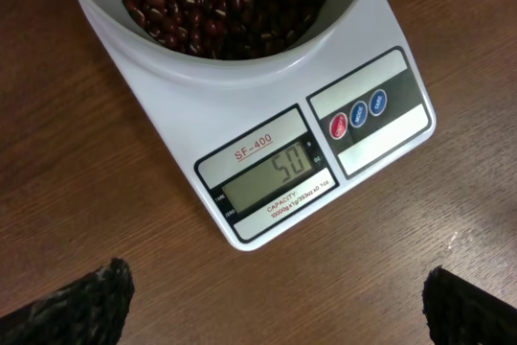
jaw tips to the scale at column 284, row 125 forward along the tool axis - 0.099 meters
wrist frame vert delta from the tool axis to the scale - 0.019 meters up
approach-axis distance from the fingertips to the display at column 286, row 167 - 0.092 meters
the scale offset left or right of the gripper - 0.001 meters to the right
